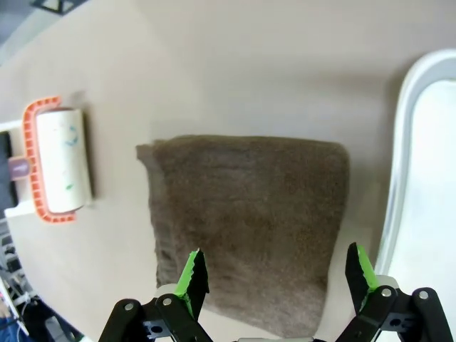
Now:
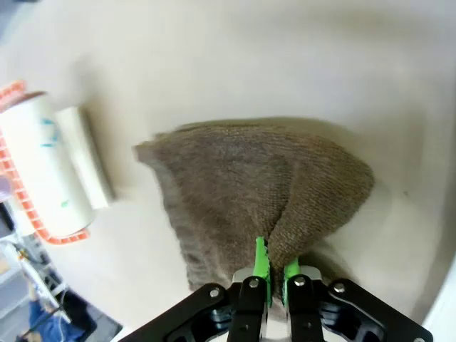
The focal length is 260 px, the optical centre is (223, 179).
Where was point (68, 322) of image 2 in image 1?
[27, 334]
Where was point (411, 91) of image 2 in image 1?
[337, 117]
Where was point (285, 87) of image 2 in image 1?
[242, 112]
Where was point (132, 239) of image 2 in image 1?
[104, 237]
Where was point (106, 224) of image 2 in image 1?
[82, 222]
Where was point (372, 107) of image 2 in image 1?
[305, 129]
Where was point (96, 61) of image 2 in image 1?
[100, 76]
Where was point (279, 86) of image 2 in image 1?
[238, 111]
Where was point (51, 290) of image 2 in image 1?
[13, 299]
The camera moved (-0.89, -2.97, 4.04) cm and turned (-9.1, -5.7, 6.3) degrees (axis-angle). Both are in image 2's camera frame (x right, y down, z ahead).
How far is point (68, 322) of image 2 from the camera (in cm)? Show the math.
Same point in image 1: (27, 334)
Lens distortion: too large to triangulate
Depth: about 168.2 cm
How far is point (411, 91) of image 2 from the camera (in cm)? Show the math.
Same point in image 1: (337, 117)
Lens distortion: too large to triangulate
Depth: about 9.8 cm
